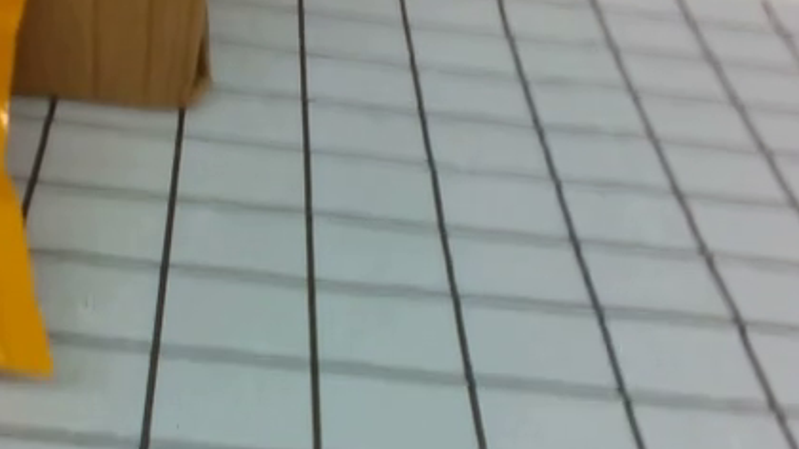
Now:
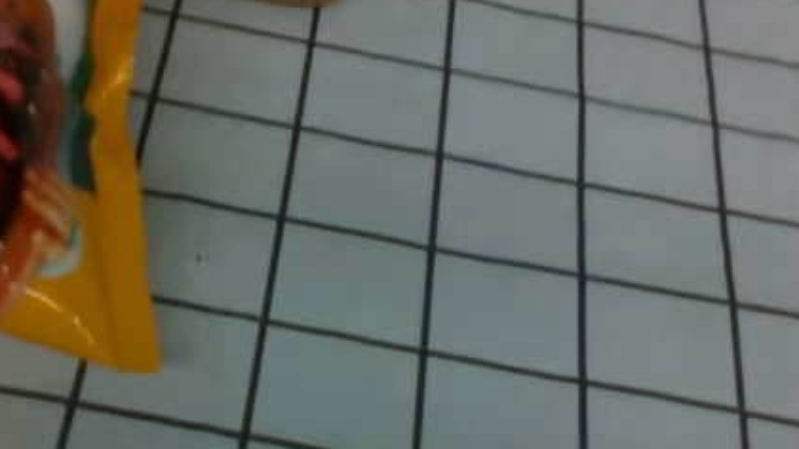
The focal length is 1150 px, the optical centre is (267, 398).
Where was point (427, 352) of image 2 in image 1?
[317, 366]
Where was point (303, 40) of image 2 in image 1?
[171, 135]
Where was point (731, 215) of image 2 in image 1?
[583, 243]
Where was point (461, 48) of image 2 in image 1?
[317, 135]
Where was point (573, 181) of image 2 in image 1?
[435, 225]
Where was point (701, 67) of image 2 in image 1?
[535, 139]
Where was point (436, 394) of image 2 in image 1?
[331, 398]
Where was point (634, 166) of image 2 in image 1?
[489, 214]
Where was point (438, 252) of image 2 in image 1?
[318, 282]
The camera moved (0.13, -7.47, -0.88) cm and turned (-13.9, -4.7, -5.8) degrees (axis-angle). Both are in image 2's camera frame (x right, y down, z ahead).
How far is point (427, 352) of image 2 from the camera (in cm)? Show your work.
Match in image 1: (317, 366)
Lens distortion: small
Corrected for the turn = (317, 366) rotated by (13.9, 4.7, 5.8) degrees = (434, 89)
Shift in y = 89 − 352 = -263 px
Pixels from centre = 89 − 398 = -309 px
Depth = (focal length × move down − pixels from centre × move ahead) ÷ shift = (1150 × (-7.47) − (-309) × (-0.88)) ÷ (-263) = (-8590.5 − 271.92) ÷ (-263) = -8862.42 ÷ (-263) = 33.7 cm
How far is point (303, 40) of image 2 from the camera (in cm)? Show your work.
Match in image 1: (171, 135)
Lens distortion: small
Corrected for the turn = (171, 135) rotated by (13.9, 4.7, 5.8) degrees = (306, -185)
Shift in y = -185 − 40 = -225 px
Pixels from centre = -185 − 398 = -583 px
Depth = (focal length × move down − pixels from centre × move ahead) ÷ shift = (1150 × (-7.47) − (-583) × (-0.88)) ÷ (-225) = (-8590.5 − 513.04) ÷ (-225) = -9103.54 ÷ (-225) = 40.5 cm
